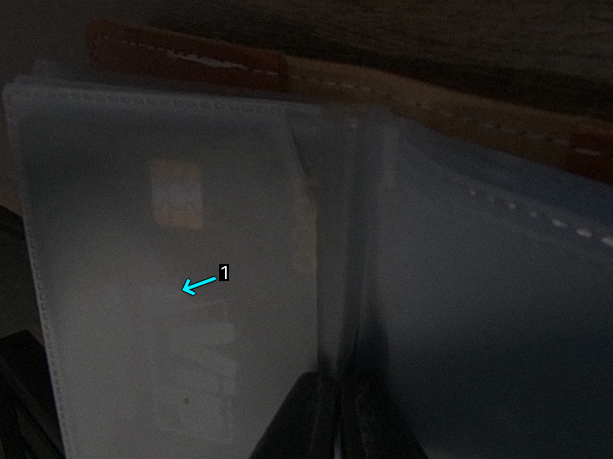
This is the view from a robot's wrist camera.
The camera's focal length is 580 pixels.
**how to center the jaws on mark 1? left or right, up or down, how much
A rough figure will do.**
25 mm left and 18 mm up

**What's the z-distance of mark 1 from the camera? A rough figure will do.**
~94 mm

